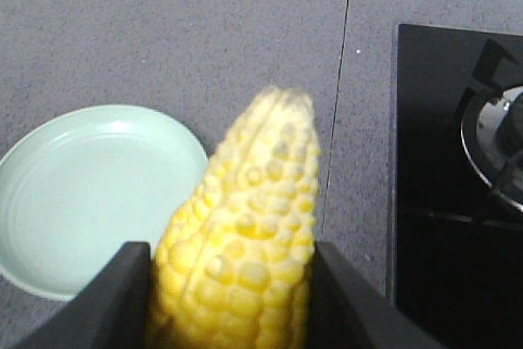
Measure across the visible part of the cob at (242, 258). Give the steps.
Actual size: about 3.2 cm
Endpoints: (157, 253), (309, 262)
Size in the image = sqrt((309 - 157)^2 + (262 - 253)^2) = 152 px
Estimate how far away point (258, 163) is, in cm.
11.0
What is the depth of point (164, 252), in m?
0.112
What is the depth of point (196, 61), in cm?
61.7
